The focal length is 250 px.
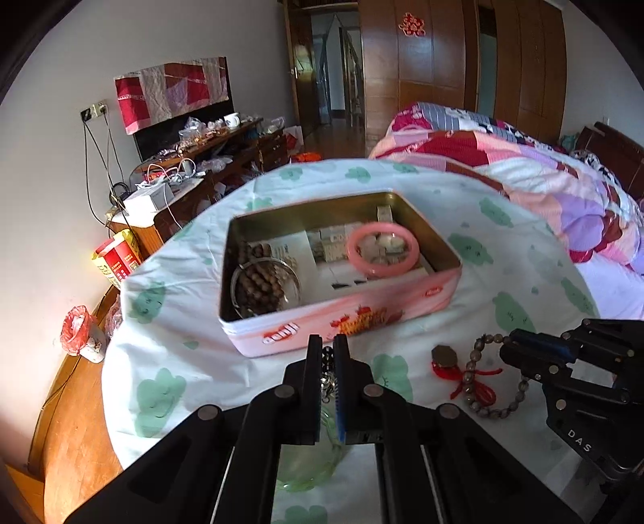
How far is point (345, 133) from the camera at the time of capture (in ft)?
10.41

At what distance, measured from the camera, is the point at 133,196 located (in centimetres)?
82.6

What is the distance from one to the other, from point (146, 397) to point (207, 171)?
1.25 meters

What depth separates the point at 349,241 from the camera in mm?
269

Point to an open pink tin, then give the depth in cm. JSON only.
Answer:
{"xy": [342, 322], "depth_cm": 18.2}

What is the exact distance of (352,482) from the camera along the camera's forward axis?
112 mm

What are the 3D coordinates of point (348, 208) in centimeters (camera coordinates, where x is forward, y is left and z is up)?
(29.0, -2.9, 8.3)

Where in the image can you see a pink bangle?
(382, 250)

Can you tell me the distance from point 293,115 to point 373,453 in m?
3.33

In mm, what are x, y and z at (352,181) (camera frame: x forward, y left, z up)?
(388, -47, 160)

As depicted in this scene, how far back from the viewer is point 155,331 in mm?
189

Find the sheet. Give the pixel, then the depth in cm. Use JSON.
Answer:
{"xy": [478, 379], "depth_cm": 15.4}

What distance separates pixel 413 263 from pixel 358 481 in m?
0.20

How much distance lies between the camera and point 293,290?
230 millimetres

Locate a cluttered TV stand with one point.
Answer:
(195,156)

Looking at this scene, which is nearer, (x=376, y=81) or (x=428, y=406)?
(x=428, y=406)

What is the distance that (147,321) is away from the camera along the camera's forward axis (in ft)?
0.65

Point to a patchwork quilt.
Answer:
(543, 181)

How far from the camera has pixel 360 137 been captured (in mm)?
3013

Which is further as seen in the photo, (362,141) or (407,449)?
(362,141)

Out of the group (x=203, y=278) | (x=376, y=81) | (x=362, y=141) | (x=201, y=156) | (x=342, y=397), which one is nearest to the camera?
(x=342, y=397)

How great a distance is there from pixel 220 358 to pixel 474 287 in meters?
0.25
